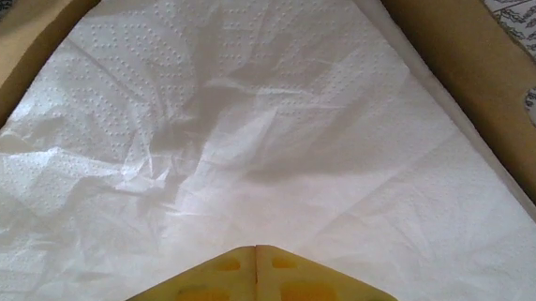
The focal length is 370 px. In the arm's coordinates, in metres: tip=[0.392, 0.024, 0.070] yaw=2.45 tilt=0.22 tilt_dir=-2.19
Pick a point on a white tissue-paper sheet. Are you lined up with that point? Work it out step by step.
White tissue-paper sheet: at (226, 107)
Spot straight below the gripper: (255, 229)
Gap right in the picture ~ -0.007 m
Gap up in the picture ~ 0.038 m
Picture right, in the arm's axes = (cos(yaw), sin(yaw)) = (cos(2.45), sin(2.45)) = (-0.770, 0.638)
Picture up, in the arm's axes = (-sin(yaw), cos(yaw)) = (-0.638, -0.770)
Move = gap right * picture right + gap up * picture up = -0.007 * (-0.770, 0.638) + 0.038 * (-0.638, -0.770) = (-0.019, -0.034) m
New position = tip + move = (0.392, 0.024) + (-0.019, -0.034) = (0.373, -0.010) m
Length of the move = sqrt((-0.019)**2 + (-0.034)**2) = 0.039 m
Lined up (within 0.02 m)? 0.039 >= 0.02, so no
